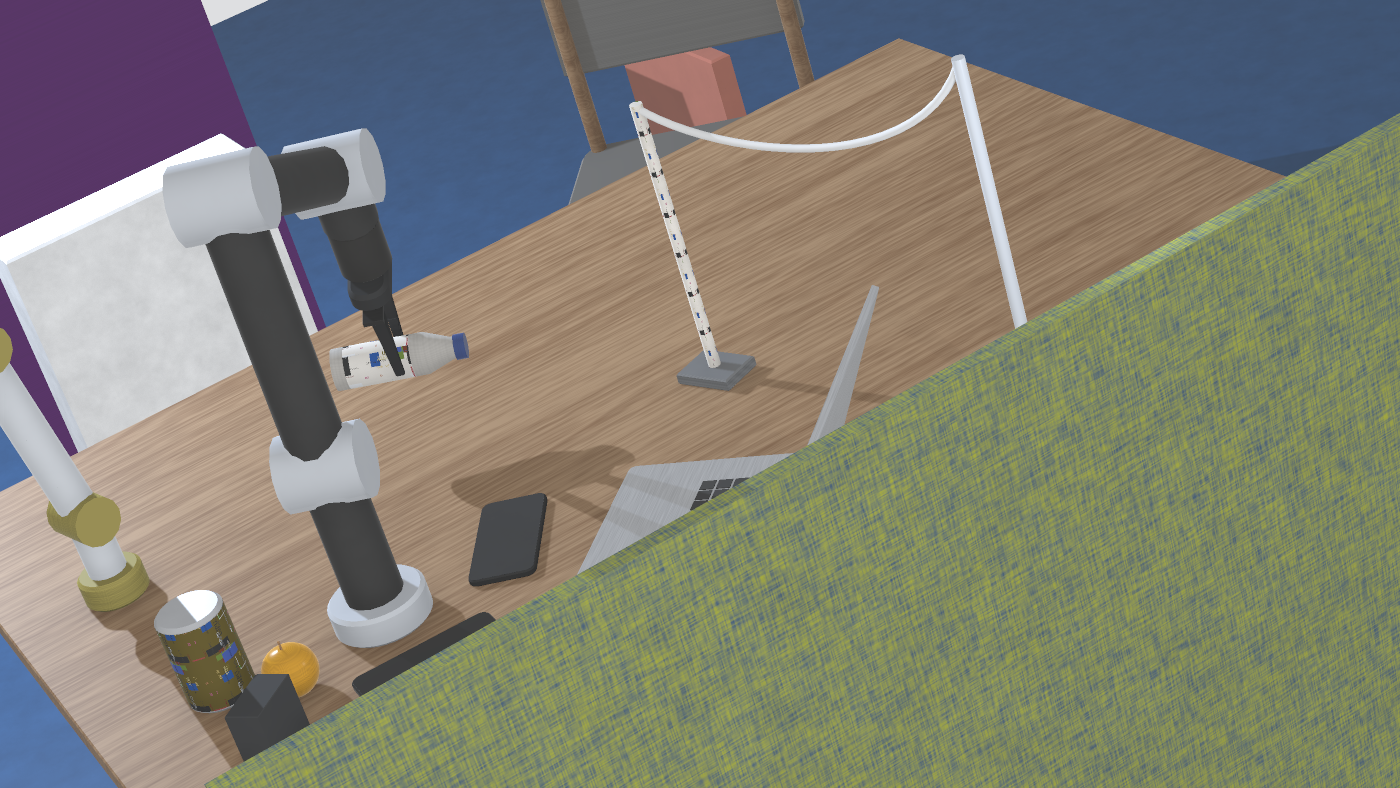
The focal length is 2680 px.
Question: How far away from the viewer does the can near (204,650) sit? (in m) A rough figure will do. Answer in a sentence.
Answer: The range from the camera to the can near (204,650) is 2.7 metres.

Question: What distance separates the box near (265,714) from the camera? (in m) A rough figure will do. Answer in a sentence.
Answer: Along the camera's viewing axis, the box near (265,714) is 2.6 metres out.

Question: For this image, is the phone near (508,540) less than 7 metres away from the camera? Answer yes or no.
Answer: Yes

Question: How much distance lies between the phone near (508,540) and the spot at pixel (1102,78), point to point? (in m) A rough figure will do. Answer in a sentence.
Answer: Measured in 3D, the distance from the phone near (508,540) to the spot at pixel (1102,78) is 2.8 metres.

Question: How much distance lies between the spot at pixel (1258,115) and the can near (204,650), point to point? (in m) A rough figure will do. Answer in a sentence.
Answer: The estimated distance from the can near (204,650) to the spot at pixel (1258,115) is 2.9 metres.

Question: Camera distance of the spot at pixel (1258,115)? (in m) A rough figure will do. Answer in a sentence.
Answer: Relative to the camera, the spot at pixel (1258,115) sits at a depth of 5.1 metres.

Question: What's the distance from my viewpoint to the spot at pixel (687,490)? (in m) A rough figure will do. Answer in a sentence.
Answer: Looking through the camera, the spot at pixel (687,490) is about 2.9 metres away.

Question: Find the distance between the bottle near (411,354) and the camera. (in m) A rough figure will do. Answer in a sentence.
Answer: The camera's distance to the bottle near (411,354) comes out to 3.1 metres.

